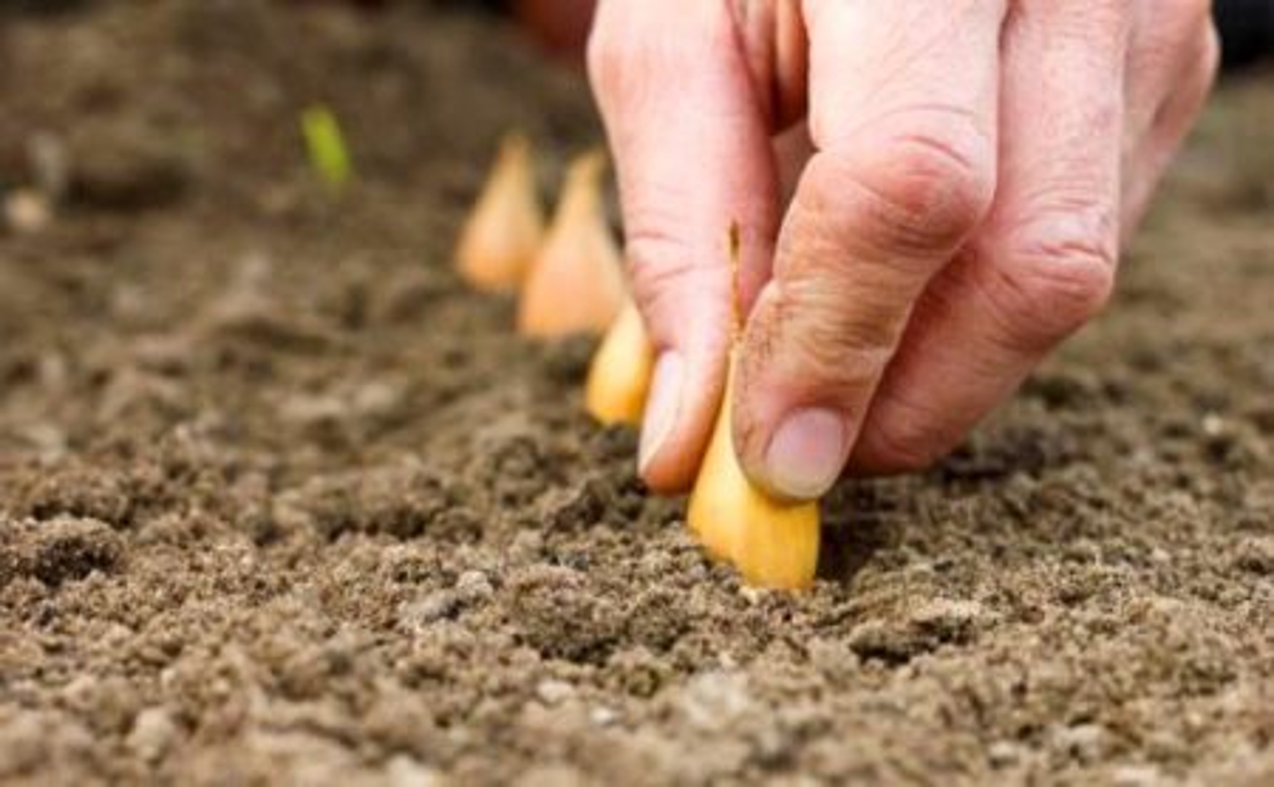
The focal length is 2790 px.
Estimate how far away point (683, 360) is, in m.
0.440
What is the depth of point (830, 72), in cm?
41.1
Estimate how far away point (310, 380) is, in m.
0.550
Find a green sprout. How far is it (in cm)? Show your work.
Position in the image: (326, 148)
Opposite edges: (312, 108), (341, 191)
Span in the image = sqrt((341 - 312)^2 + (191 - 108)^2) = 88 px
Real span ≈ 2.1 cm
Depth = focal length * real span / span in the image = 2790 * 2.1 / 88 = 66.6 cm
